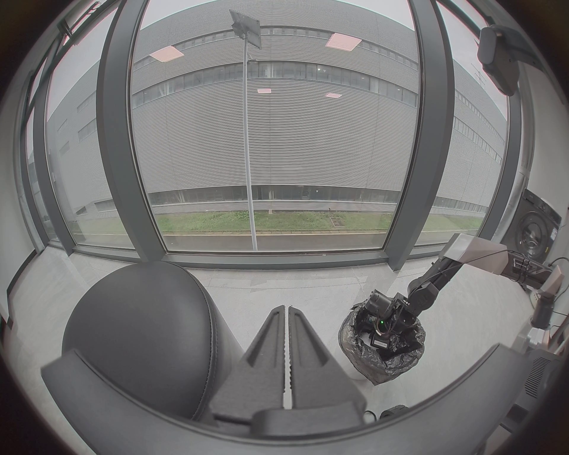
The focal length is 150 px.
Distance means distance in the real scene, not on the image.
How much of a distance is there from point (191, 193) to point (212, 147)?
9.69 inches

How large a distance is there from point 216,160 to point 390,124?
806mm

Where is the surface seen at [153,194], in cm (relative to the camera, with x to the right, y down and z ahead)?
(-68.7, -17.9, 63.8)

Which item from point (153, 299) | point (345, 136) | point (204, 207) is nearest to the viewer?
point (153, 299)

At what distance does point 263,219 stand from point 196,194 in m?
0.351

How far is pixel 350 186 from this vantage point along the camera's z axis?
0.691m

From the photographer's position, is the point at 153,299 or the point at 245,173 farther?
the point at 245,173

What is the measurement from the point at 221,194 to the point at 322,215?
49.9cm

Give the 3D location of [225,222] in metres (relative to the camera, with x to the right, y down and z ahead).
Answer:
(-0.305, -0.028, 0.753)

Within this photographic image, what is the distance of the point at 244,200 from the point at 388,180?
725 millimetres

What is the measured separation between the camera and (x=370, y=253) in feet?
2.845

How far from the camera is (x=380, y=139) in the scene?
57.5 centimetres

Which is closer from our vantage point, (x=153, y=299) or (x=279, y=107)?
(x=153, y=299)

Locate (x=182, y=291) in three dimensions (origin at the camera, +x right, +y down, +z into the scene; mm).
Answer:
(-154, 94, 193)

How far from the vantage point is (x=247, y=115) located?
0.513 metres

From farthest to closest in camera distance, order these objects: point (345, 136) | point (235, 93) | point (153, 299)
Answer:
point (345, 136)
point (235, 93)
point (153, 299)

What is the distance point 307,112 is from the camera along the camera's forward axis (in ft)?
1.705

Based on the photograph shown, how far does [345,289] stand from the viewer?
700 mm

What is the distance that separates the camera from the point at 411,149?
0.587 metres

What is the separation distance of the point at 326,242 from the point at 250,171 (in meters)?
0.545

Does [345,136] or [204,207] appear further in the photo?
[204,207]

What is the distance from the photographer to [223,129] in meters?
0.531

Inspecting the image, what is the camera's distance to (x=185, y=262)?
76.4 cm
